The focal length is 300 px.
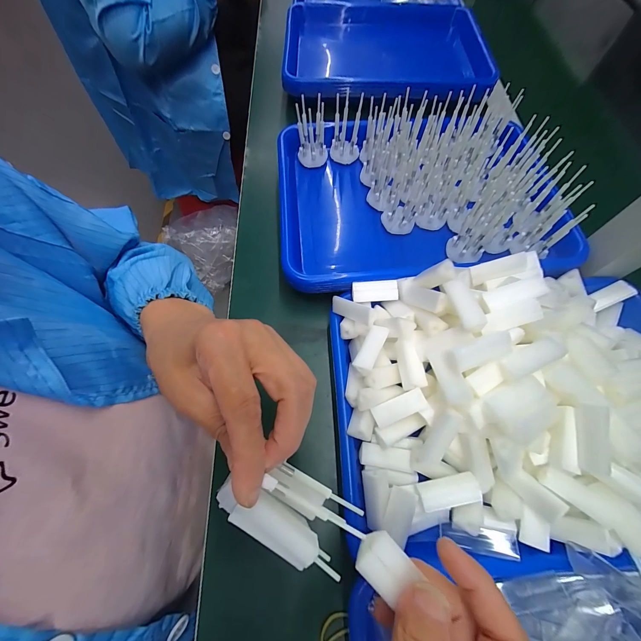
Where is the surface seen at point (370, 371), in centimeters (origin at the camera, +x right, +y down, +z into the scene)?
(4.3, 4.4, 25.8)

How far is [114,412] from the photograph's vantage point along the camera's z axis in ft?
0.657

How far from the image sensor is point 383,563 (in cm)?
14.4

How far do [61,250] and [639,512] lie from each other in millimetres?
463

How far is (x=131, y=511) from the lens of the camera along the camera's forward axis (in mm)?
202

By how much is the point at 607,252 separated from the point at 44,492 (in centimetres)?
49.6

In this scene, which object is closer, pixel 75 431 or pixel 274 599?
pixel 75 431

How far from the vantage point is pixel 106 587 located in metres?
0.179

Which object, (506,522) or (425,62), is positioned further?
(425,62)

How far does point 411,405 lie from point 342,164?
0.327 meters

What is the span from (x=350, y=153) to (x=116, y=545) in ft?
1.487

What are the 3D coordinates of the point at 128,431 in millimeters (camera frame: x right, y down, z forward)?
(-132, 76, 205)

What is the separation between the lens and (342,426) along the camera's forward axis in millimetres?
262

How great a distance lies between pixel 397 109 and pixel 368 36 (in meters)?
0.385

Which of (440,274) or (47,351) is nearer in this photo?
(47,351)

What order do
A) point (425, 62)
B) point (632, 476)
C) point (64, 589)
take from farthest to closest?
1. point (425, 62)
2. point (632, 476)
3. point (64, 589)

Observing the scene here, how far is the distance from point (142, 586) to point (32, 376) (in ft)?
0.544

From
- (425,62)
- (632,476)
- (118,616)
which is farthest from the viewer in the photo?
(425,62)

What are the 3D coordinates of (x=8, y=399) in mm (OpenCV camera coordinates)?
(-166, 42, 158)

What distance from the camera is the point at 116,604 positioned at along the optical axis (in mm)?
185

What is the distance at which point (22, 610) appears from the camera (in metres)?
0.147

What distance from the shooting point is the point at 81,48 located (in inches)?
27.87

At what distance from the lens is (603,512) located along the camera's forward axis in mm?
211
